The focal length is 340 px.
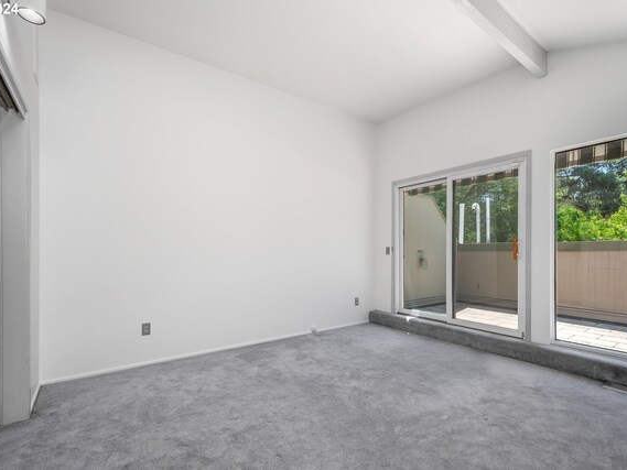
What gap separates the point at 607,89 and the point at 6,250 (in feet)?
15.3

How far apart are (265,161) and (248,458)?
3025 millimetres

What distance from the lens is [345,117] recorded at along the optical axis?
4.87m

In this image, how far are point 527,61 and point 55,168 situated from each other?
417 cm

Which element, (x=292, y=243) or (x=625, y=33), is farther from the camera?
(x=292, y=243)

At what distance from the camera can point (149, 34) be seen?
3.16 meters

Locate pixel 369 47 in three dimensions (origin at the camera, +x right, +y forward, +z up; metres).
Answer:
(0.54, 3.27, 1.79)

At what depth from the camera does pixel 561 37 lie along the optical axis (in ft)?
9.67

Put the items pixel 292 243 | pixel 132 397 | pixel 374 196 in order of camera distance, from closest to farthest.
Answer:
pixel 132 397, pixel 292 243, pixel 374 196

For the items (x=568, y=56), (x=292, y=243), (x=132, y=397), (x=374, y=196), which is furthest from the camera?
(x=374, y=196)

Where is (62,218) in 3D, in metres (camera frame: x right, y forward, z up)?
(-2.06, 2.86, 0.14)

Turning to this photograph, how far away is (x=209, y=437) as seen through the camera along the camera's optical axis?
2017mm

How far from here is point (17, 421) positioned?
2.20 m

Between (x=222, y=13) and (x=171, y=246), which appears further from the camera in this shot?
(x=171, y=246)

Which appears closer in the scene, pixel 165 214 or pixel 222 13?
pixel 222 13

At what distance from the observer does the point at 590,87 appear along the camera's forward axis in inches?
118

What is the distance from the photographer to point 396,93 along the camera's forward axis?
420cm

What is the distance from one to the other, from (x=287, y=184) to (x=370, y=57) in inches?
65.7

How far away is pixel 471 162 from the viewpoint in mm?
3946

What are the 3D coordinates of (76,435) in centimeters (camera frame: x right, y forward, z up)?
(-139, 205, -118)

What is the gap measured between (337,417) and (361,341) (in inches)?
71.1

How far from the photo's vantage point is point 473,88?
3.92 metres

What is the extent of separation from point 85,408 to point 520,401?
304 centimetres
